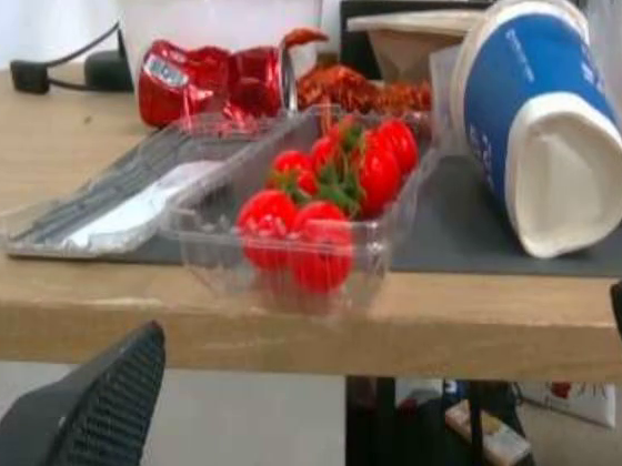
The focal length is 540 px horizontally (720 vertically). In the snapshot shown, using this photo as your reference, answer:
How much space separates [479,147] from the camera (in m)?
0.288

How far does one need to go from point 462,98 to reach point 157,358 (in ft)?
0.818

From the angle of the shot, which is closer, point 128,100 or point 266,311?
point 266,311

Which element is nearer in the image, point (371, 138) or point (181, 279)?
point (181, 279)

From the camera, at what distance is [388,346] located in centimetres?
21.2

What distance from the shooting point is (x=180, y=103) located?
444 millimetres

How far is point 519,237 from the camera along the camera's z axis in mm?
248

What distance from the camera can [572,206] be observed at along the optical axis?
9.35 inches

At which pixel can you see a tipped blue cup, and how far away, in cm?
(539, 134), 23.1 cm

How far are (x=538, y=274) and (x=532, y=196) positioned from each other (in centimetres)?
2.7

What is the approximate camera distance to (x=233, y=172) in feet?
0.853

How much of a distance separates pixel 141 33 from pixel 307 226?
1.195ft

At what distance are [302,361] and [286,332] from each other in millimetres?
12

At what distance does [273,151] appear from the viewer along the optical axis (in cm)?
30.0

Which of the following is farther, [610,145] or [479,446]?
[479,446]

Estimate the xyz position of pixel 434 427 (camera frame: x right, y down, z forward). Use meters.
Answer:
(0.295, 0.345, 1.234)

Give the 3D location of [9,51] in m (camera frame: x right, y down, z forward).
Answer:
(-0.455, -0.206, 0.856)

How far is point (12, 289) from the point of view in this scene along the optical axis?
23.1 cm
